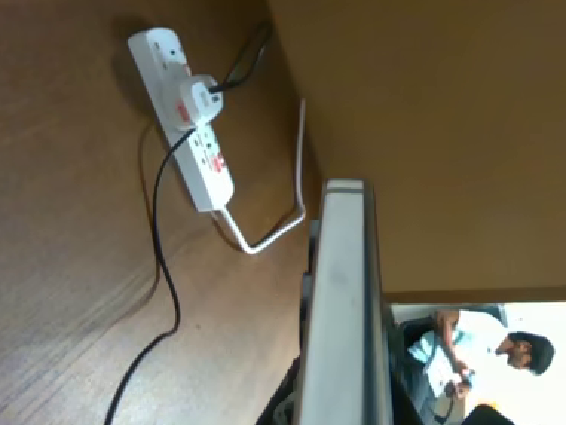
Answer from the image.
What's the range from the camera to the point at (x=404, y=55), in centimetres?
Roughly 79.5 centimetres.
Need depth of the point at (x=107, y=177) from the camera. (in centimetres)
Roughly 47.0 centimetres.
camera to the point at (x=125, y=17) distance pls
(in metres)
Roughly 0.522 metres.
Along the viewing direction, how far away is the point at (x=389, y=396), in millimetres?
Roughly 74 millimetres.
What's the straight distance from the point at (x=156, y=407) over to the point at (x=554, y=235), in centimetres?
Roughly 71.8 centimetres.
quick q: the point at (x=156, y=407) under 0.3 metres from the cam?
Nope.
